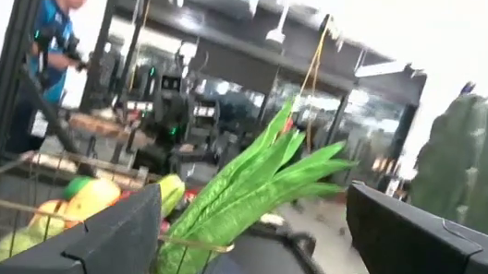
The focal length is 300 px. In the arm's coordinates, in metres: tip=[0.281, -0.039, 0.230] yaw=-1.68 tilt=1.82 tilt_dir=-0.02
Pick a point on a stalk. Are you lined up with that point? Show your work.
Stalk: at (250, 190)
Where the gripper would land if lowered straight down: below the image
Offset right in the image ≈ 0.025 m
Offset up in the image ≈ 0.199 m
Image right, in the arm's axes = (cos(yaw), sin(yaw)) = (cos(-1.68), sin(-1.68)) = (-0.109, -0.994)
Image up, in the arm's axes = (-sin(yaw), cos(yaw)) = (0.994, -0.109)
Move = offset right × image right + offset up × image up = 0.025 × (-0.109, -0.994) + 0.199 × (0.994, -0.109) = (0.195, -0.047) m
New position = tip + move = (0.281, -0.039) + (0.195, -0.047) = (0.476, -0.086) m
Distance to move = √(0.195² + (-0.047)²) = 0.201 m
Lined up (within 0.02 m)? 0.201 ≥ 0.02, so no
